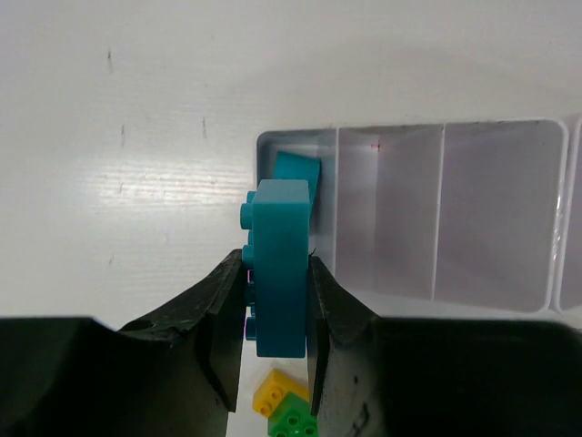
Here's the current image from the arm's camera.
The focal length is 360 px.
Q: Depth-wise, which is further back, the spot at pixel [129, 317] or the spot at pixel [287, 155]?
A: The spot at pixel [129, 317]
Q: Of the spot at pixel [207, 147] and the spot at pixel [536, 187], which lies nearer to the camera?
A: The spot at pixel [536, 187]
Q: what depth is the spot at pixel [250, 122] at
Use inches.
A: 11.2 inches
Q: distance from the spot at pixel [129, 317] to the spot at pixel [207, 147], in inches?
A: 6.2 inches
